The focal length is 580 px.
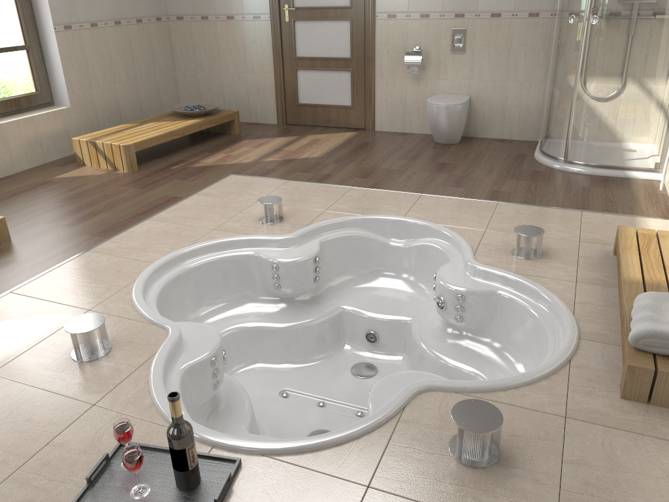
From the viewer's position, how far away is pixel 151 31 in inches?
230

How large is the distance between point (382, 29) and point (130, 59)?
2450 mm

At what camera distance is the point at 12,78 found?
185 inches

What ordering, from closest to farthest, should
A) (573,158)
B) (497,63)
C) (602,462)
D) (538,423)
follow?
(602,462)
(538,423)
(573,158)
(497,63)

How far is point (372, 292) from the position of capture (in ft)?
11.5

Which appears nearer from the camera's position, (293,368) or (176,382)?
(176,382)

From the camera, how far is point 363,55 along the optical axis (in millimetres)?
5424

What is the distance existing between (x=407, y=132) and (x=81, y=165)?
9.58ft

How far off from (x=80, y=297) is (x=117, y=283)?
0.62 feet

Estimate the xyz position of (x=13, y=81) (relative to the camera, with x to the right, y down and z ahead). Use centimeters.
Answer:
(-261, -138, 472)

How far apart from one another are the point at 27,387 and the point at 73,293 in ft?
2.36

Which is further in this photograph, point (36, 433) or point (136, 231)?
point (136, 231)

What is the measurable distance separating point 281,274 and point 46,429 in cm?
151

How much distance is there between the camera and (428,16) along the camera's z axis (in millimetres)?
5051

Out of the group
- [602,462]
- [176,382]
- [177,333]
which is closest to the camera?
[602,462]

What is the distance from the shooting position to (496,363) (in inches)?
110

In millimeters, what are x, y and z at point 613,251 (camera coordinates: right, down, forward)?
(1433, 2, 2974)

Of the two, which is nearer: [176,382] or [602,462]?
[602,462]

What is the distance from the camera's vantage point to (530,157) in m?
4.66

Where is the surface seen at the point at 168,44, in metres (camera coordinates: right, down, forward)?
(-1.75, -2.17, 6.11)

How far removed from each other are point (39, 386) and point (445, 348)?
1.83m

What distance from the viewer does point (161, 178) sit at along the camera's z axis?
440 centimetres

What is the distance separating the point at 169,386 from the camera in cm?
215
